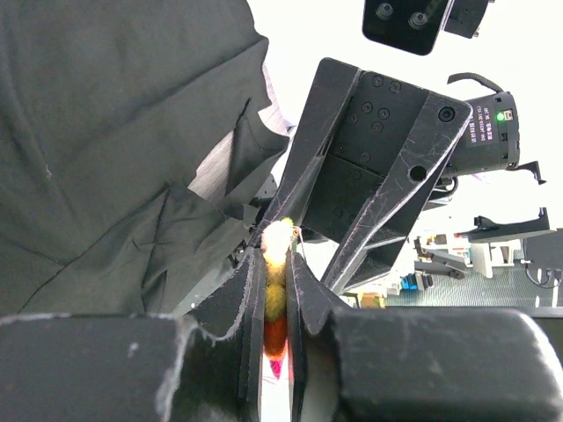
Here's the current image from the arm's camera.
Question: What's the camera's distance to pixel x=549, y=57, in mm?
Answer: 579 mm

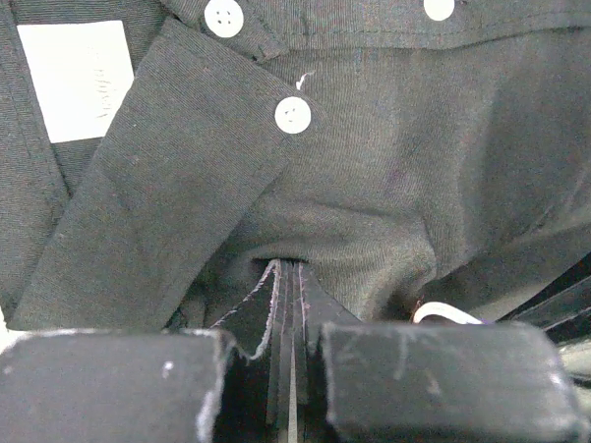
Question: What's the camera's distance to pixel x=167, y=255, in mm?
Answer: 128 mm

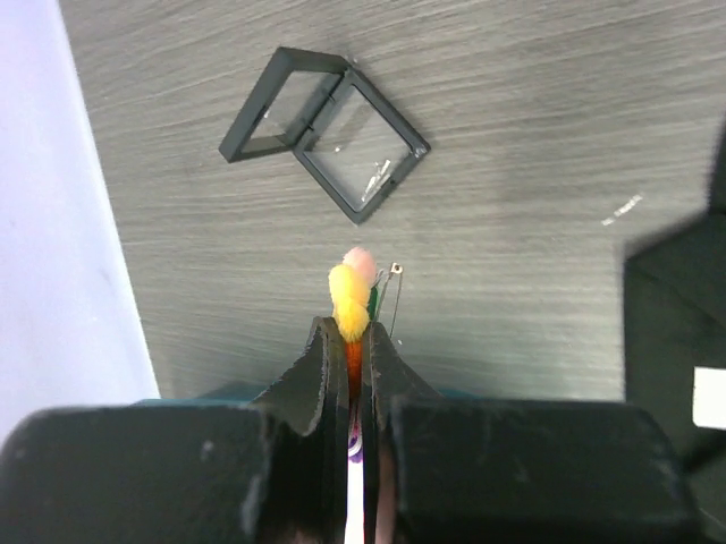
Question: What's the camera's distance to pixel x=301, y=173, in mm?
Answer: 316 mm

